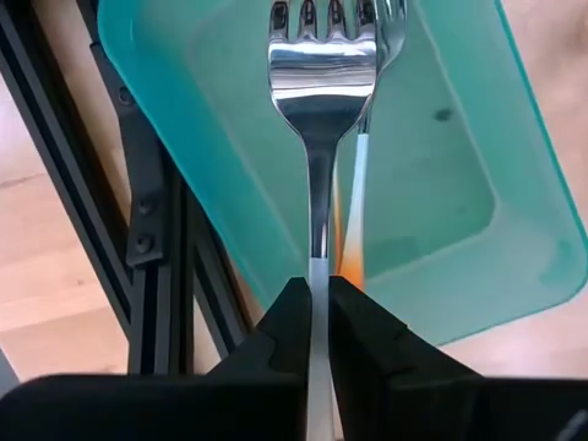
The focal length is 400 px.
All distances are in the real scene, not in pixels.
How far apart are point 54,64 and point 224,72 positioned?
9.2 centimetres

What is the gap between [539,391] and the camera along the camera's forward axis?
3.5 cm

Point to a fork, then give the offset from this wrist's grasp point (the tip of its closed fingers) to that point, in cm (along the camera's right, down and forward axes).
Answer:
[319,74], offset (0.0, -5.5, -1.4)

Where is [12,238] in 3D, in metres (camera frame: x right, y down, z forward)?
(-0.184, 0.012, 0.249)

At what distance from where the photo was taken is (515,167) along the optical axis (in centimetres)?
21.3

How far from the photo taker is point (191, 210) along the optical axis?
19.8cm

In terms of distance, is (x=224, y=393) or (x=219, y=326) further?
(x=219, y=326)

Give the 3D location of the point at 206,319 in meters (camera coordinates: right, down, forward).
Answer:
(-0.053, 0.060, 0.237)

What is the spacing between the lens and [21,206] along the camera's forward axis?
0.791ft

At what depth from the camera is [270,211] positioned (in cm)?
22.6

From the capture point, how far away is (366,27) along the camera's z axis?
0.315 ft

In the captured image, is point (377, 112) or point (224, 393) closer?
point (224, 393)

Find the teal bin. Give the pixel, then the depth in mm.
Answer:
[520, 184], 216 mm

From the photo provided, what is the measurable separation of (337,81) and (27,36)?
18.3 centimetres

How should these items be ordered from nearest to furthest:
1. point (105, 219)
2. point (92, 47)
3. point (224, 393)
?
point (224, 393) < point (92, 47) < point (105, 219)

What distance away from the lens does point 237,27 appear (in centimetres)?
19.5

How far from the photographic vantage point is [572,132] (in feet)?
0.672

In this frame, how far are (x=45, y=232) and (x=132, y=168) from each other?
0.106 meters
